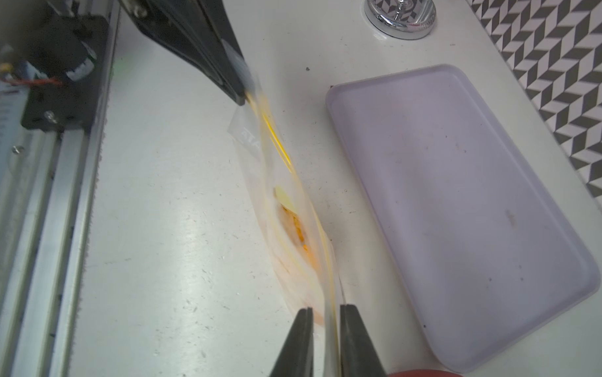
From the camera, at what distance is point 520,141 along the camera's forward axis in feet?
1.206

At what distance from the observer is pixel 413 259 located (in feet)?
0.898

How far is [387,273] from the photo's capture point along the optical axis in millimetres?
265

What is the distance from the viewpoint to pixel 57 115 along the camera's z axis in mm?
292

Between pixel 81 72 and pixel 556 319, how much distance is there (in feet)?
2.245

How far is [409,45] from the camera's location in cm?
44.2

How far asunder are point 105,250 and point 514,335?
1.562ft

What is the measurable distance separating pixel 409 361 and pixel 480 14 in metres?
0.669

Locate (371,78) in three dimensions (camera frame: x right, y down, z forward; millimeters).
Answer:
(123, -176, 382)

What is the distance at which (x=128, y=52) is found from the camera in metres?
0.360

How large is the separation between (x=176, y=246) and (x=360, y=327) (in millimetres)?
243

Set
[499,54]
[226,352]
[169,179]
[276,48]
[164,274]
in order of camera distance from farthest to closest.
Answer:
[499,54] → [276,48] → [169,179] → [164,274] → [226,352]

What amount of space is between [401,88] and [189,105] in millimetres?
352

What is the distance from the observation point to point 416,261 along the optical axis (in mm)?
273

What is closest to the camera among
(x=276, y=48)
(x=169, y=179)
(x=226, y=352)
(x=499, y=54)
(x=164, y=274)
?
(x=226, y=352)

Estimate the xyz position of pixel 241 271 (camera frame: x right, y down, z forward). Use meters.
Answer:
(-0.067, 0.088, 0.252)

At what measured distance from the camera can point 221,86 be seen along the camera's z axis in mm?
137

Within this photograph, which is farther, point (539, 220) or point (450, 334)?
point (539, 220)

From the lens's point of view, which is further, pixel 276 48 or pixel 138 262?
pixel 276 48

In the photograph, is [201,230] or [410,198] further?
[410,198]

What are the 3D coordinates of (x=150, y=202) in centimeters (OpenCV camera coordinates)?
(-18.2, 1.6, 27.3)

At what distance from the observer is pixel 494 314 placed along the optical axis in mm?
256

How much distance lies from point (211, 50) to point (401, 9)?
0.490 m
